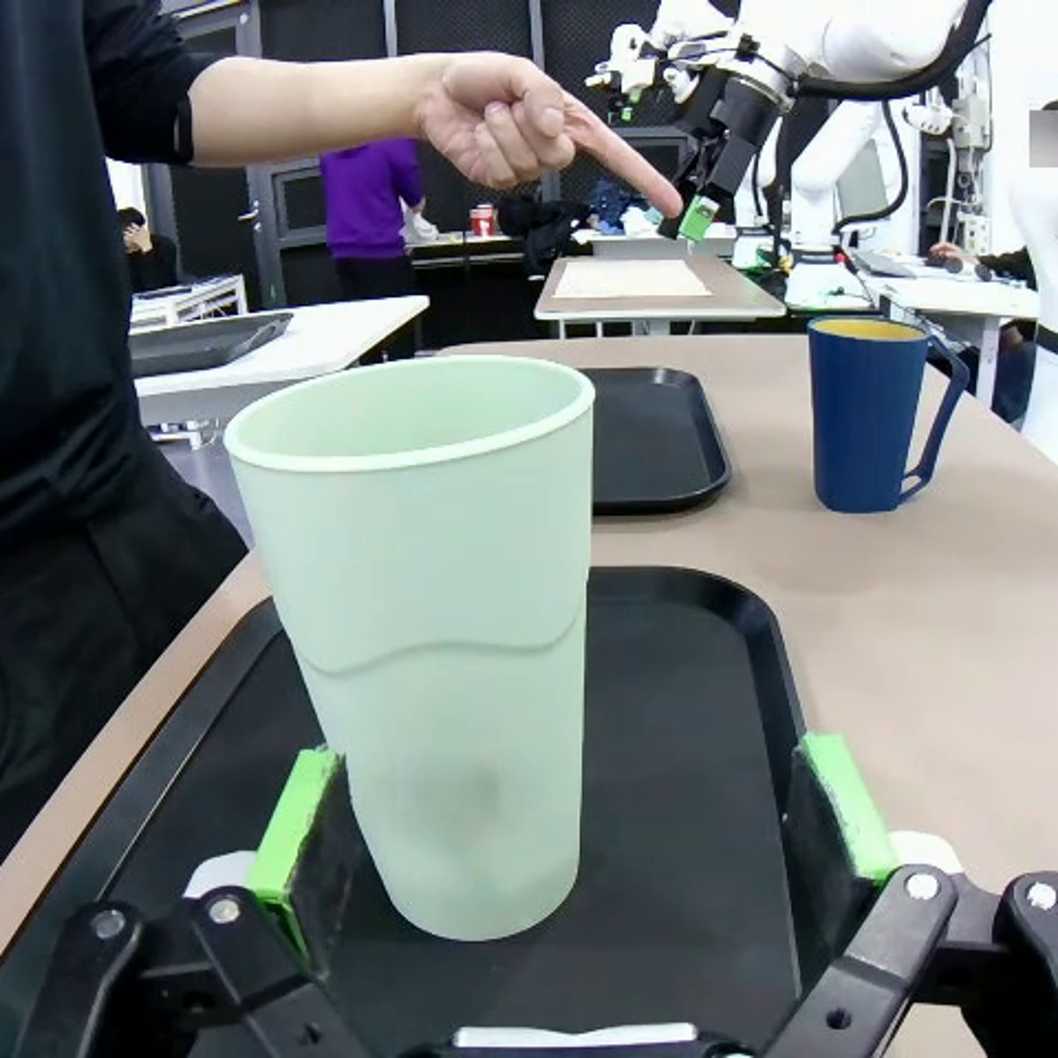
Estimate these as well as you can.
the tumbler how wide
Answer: 7.2 cm.
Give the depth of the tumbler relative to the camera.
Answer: 17.2 cm.
